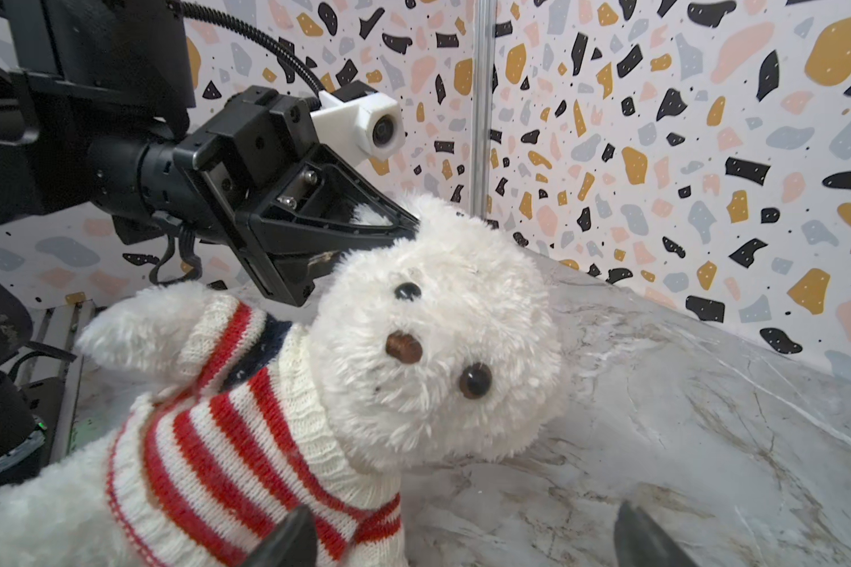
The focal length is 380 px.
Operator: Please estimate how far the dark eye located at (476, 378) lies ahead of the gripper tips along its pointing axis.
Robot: approximately 6.6 centimetres
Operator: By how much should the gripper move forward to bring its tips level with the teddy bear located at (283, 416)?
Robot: approximately 6.4 centimetres
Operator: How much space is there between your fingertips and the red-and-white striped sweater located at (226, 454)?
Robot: approximately 11.5 centimetres
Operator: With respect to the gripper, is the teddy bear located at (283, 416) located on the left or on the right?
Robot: left
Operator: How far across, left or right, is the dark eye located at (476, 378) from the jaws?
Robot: 0.6 centimetres to the right
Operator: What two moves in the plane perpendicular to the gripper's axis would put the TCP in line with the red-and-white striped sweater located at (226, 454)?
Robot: 9.6 centimetres to the left, 3.4 centimetres down
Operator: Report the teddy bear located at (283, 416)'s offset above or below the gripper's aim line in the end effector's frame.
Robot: 2.5 centimetres down
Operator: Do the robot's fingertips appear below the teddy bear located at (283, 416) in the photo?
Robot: yes
